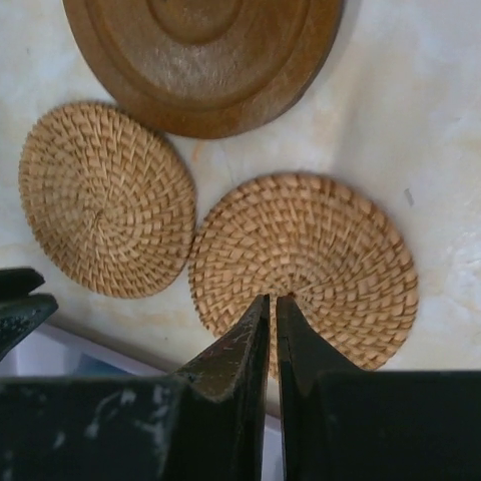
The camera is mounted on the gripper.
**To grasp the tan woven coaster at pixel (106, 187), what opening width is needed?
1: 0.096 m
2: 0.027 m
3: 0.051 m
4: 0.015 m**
1

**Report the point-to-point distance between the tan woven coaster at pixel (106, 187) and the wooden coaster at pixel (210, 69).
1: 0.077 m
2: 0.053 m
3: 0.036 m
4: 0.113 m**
1

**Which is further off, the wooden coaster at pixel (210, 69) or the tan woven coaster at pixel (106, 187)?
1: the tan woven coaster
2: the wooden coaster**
1

